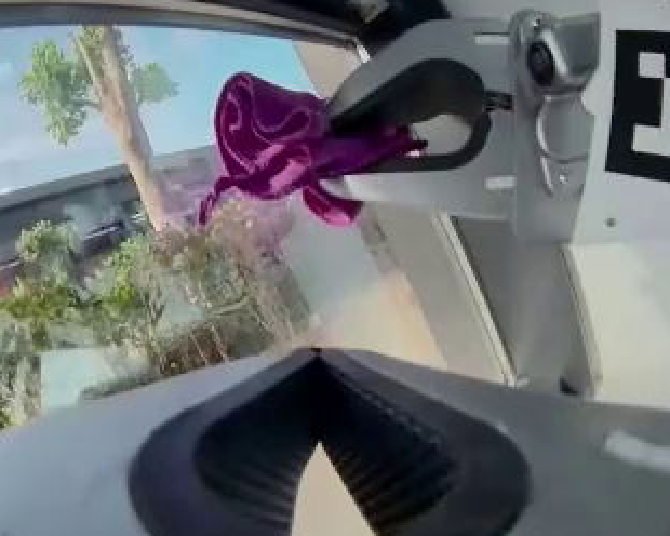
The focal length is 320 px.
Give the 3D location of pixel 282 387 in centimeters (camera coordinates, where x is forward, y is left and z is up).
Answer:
(9.6, 1.5, -3.5)

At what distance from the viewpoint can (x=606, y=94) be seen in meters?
0.083

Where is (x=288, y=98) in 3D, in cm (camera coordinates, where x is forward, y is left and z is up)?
(13.6, 2.1, 7.8)

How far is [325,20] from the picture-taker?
0.305 m

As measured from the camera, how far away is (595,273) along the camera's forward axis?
15.62 inches

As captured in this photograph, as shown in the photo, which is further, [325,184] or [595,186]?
[325,184]

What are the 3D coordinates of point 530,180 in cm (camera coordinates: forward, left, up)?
(12.8, -8.5, 3.4)

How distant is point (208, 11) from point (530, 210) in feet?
0.902

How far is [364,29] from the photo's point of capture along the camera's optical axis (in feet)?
1.184

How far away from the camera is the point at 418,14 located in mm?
329

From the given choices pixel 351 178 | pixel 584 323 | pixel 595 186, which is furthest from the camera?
pixel 584 323

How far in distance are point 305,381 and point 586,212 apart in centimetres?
10.9

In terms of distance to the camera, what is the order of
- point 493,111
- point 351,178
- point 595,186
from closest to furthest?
point 595,186 → point 493,111 → point 351,178

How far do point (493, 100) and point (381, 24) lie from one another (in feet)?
1.084

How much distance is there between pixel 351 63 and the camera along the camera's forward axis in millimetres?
399

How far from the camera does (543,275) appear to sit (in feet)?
1.357

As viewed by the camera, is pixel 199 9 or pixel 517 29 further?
pixel 199 9

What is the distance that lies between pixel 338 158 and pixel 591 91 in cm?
11.3

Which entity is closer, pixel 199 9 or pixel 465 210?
pixel 465 210

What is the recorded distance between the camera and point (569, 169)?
118 millimetres

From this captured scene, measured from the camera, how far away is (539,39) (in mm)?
96

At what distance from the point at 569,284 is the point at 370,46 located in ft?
1.392

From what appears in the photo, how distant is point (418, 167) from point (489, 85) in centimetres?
5.1
